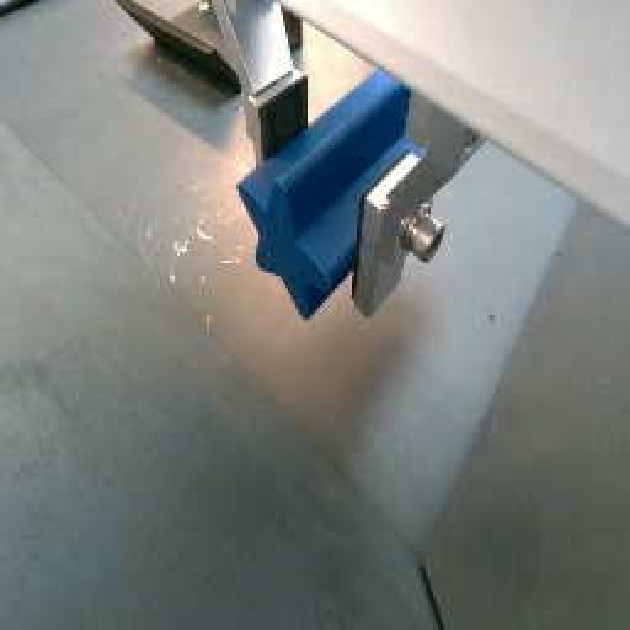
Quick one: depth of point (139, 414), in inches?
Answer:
4.8 inches.
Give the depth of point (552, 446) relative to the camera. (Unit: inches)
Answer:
I'd estimate 5.3 inches.
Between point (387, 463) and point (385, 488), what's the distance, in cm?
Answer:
About 0.9 centimeters apart.
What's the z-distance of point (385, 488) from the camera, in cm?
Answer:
About 16.6 centimeters from the camera.
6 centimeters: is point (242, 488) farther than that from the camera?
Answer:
yes
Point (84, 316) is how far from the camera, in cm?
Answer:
Looks like 14.7 centimeters.
